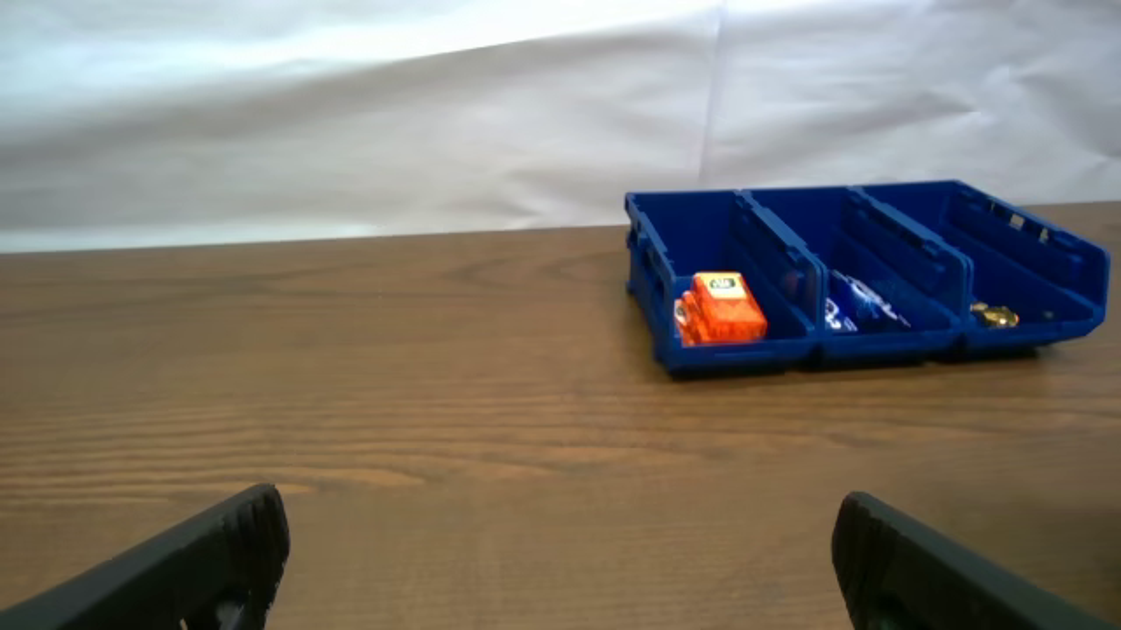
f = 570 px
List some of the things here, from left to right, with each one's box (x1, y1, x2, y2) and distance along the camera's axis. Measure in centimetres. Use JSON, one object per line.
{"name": "blue plastic bin", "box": [627, 191, 820, 373], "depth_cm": 48.2}
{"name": "orange packet", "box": [692, 271, 767, 343], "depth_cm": 38.3}
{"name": "blue snack wrapper", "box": [825, 298, 858, 332], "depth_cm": 40.6}
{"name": "blue snack wrapper", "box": [827, 270, 911, 332], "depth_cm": 41.6}
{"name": "blue plastic bin", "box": [862, 180, 1109, 354], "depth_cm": 39.4}
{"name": "gold metal object", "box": [970, 301, 1019, 329], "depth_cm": 42.1}

